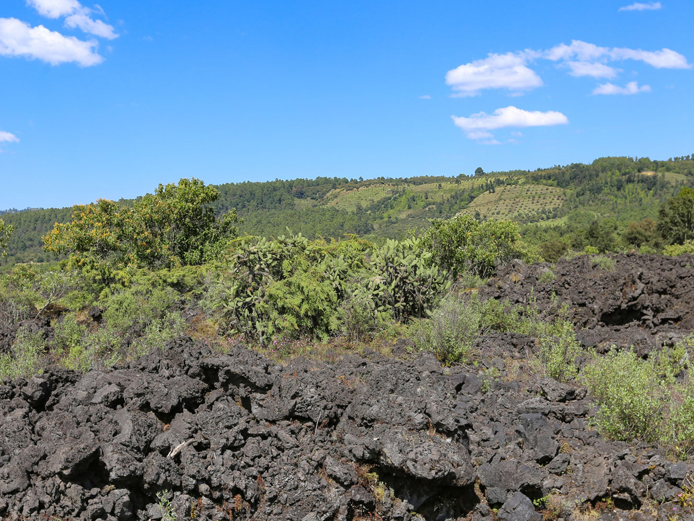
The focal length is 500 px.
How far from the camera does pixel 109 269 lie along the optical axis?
1562 cm

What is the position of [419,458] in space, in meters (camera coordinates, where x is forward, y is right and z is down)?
(4.51, 0.63, 1.74)

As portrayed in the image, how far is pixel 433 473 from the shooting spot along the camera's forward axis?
4.44 m

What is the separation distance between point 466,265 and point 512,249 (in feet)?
24.4

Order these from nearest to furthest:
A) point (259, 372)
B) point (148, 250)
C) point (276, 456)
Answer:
point (276, 456)
point (259, 372)
point (148, 250)

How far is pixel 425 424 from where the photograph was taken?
16.6 ft

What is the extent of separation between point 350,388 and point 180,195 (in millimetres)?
14625

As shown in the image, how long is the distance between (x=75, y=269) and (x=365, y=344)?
11.0 meters

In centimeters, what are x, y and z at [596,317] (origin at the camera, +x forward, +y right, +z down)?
(1082, 503, 116)

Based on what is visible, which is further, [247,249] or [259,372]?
[247,249]

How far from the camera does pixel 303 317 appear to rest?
9877mm

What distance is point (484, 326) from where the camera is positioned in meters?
10.4

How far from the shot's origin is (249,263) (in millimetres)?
10173

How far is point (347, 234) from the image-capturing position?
14.0m

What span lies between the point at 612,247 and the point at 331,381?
49453mm

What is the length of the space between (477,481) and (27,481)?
4.06 meters

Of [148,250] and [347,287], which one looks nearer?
[347,287]

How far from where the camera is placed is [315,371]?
21.3 feet

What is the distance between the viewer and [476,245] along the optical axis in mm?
21324

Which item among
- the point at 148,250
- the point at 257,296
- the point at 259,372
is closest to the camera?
the point at 259,372

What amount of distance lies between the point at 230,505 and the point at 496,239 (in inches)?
816

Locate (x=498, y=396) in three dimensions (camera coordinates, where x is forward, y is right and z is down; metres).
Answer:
(6.27, 1.80, 1.63)

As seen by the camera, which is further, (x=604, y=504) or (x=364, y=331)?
(x=364, y=331)
